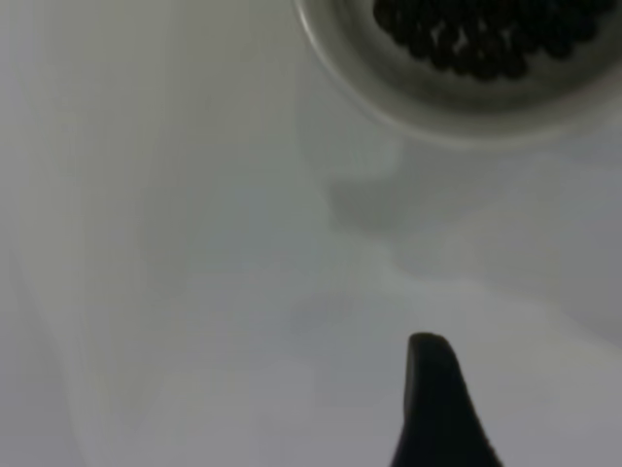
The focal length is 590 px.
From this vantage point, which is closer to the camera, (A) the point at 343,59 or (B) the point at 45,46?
(A) the point at 343,59

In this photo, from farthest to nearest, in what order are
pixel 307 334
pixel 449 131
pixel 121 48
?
pixel 307 334
pixel 121 48
pixel 449 131

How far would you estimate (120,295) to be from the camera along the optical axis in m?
0.273

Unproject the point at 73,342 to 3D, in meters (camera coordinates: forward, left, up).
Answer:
(0.295, 0.120, -0.050)

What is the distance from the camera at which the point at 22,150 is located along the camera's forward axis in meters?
0.258

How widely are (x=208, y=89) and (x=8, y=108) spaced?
0.311ft

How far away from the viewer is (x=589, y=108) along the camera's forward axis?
0.596ft

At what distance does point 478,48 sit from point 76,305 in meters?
0.212

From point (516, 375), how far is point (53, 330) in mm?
216

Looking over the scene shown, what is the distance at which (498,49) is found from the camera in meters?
0.184

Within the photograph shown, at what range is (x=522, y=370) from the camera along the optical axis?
222 mm

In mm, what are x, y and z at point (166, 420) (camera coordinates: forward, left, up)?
(294, 74, -89)

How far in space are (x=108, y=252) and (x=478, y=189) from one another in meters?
0.162

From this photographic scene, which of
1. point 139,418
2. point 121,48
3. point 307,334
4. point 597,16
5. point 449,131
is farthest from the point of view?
point 139,418

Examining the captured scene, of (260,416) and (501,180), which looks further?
(260,416)

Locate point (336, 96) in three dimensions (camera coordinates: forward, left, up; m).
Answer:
(0.205, -0.007, 0.049)

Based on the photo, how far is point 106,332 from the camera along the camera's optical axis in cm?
28.5

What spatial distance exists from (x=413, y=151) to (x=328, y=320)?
7.9cm

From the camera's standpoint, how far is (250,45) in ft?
0.682

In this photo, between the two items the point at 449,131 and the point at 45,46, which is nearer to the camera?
the point at 449,131

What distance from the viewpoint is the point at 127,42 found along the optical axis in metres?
0.222

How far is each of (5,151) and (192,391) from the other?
0.135 meters

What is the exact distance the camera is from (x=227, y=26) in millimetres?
208
